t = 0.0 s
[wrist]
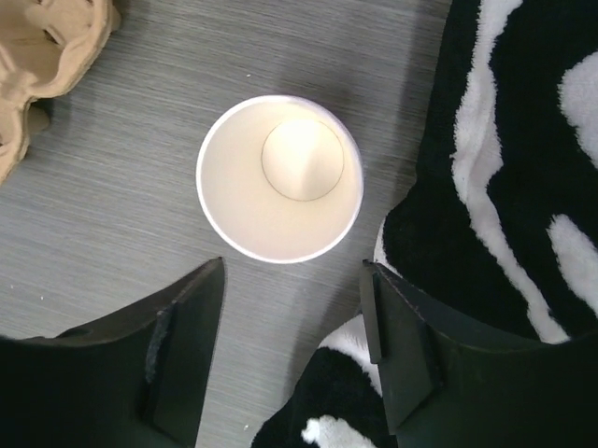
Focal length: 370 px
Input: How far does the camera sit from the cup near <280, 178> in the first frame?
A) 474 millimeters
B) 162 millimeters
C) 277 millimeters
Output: C)
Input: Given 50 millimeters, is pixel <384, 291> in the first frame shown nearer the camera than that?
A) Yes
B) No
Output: B)
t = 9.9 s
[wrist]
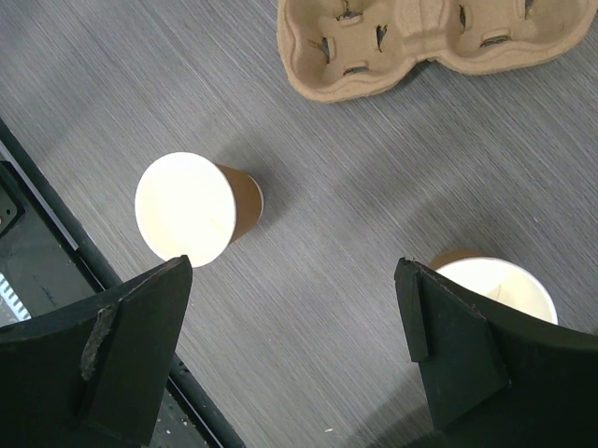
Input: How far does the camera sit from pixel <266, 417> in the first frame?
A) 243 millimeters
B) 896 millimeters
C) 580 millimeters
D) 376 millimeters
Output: D)
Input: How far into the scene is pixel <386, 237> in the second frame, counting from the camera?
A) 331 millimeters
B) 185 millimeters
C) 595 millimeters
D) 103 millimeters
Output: A)
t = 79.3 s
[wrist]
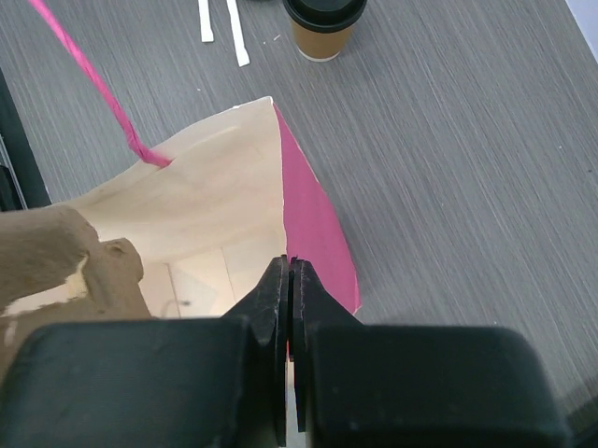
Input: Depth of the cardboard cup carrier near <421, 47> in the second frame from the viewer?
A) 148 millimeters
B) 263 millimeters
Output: B)
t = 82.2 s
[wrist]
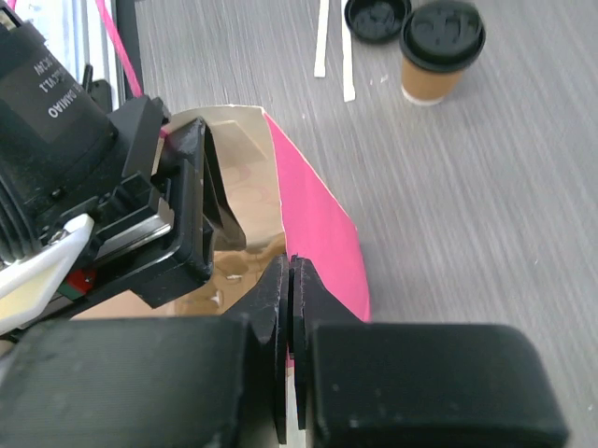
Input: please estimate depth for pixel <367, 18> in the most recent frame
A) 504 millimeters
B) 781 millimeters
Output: A)
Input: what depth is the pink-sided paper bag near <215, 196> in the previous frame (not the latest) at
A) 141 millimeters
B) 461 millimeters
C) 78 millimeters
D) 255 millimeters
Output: B)
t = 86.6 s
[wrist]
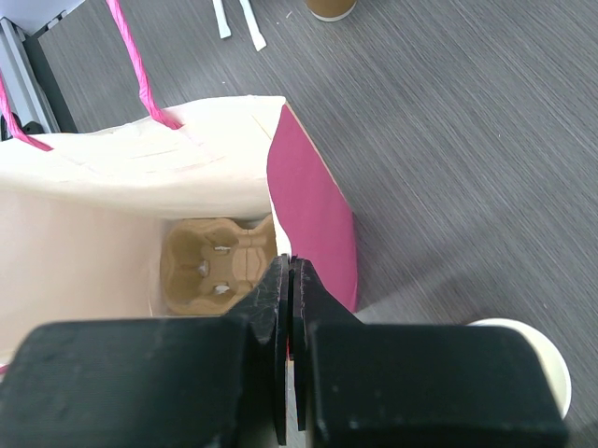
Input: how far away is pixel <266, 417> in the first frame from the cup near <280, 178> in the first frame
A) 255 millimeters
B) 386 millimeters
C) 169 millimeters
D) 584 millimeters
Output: A)
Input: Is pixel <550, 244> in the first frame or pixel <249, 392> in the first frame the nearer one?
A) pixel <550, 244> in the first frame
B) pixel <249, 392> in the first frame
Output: A)
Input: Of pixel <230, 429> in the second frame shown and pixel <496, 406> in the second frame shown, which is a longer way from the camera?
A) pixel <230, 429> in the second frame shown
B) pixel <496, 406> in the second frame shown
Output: A)
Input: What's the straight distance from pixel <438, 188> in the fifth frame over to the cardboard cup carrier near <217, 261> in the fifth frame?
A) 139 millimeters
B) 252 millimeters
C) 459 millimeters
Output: B)
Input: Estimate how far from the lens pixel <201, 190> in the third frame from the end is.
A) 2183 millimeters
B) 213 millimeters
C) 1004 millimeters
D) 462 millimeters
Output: D)
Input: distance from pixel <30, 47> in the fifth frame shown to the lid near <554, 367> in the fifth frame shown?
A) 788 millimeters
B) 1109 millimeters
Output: A)
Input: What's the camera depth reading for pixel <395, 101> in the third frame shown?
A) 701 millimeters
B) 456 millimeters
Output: B)
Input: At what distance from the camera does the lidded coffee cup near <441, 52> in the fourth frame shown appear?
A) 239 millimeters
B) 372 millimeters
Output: B)
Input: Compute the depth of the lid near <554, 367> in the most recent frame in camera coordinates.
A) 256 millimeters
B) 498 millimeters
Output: A)
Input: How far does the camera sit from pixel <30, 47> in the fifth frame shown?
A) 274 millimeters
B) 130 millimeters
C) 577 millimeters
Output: C)
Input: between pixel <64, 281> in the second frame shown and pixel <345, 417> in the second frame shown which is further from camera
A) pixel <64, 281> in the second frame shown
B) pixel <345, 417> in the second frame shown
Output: A)
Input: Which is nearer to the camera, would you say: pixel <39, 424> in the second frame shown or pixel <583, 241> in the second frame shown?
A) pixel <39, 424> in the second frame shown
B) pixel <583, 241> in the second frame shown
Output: A)
